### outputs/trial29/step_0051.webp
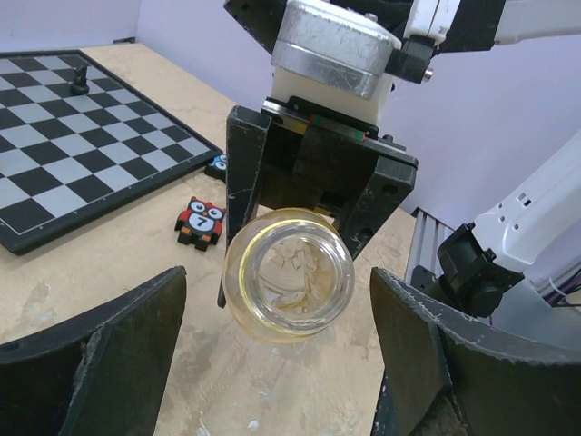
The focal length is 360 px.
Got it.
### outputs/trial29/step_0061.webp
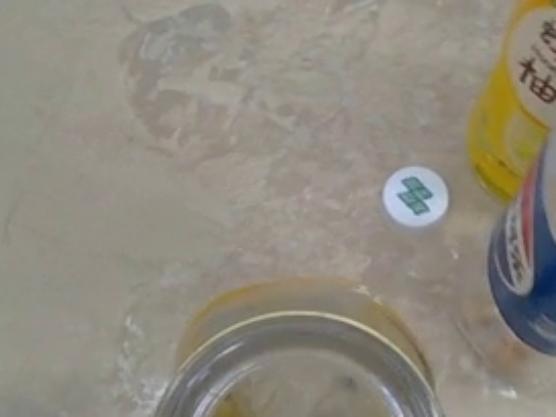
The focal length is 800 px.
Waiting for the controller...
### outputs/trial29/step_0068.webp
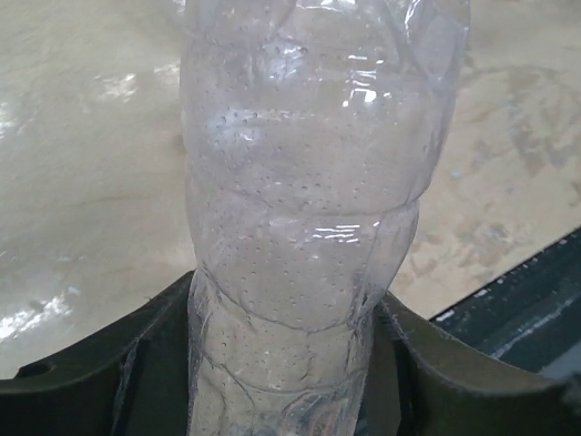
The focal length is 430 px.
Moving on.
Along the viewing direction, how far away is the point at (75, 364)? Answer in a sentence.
The distance between the lens and the point at (75, 364) is 0.073 m.
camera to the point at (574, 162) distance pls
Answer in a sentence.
The distance from the camera to the point at (574, 162) is 0.416 m.
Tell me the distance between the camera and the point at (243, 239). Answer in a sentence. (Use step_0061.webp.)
Relative to the camera, the point at (243, 239) sits at a depth of 0.354 m.
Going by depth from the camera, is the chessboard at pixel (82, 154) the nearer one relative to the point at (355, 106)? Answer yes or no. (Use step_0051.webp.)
no
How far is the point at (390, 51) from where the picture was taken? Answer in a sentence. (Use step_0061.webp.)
From the lens, the point at (390, 51) is about 0.383 m away.
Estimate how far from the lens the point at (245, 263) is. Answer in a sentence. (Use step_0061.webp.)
From the lens, the point at (245, 263) is about 0.349 m away.
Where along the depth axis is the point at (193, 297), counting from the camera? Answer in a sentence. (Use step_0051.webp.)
Seen from the camera, the point at (193, 297) lies at a depth of 0.374 m.
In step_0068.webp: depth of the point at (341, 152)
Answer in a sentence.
The distance from the camera to the point at (341, 152) is 0.124 m.
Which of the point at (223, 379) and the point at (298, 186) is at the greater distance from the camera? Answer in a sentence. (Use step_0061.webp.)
Of the point at (223, 379) and the point at (298, 186), the one sitting further away is the point at (298, 186).
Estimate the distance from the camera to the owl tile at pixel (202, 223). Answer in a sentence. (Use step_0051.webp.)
Looking through the camera, the owl tile at pixel (202, 223) is about 0.429 m away.
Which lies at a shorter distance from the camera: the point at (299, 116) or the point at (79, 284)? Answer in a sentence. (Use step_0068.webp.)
Between the point at (79, 284) and the point at (299, 116), the nearer to the camera turns out to be the point at (299, 116).
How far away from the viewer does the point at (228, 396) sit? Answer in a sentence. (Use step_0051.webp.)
The point at (228, 396) lies at roughly 0.316 m from the camera.
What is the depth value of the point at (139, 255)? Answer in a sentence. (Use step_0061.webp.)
The estimated depth of the point at (139, 255) from the camera is 0.355 m.
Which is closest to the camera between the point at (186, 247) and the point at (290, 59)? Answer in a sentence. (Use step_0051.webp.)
Depth-wise, of the point at (186, 247) and the point at (290, 59), the nearer is the point at (290, 59).
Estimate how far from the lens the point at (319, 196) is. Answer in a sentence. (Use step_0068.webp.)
Seen from the camera, the point at (319, 196) lies at a depth of 0.124 m.
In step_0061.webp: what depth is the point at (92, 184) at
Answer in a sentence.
The depth of the point at (92, 184) is 0.370 m.
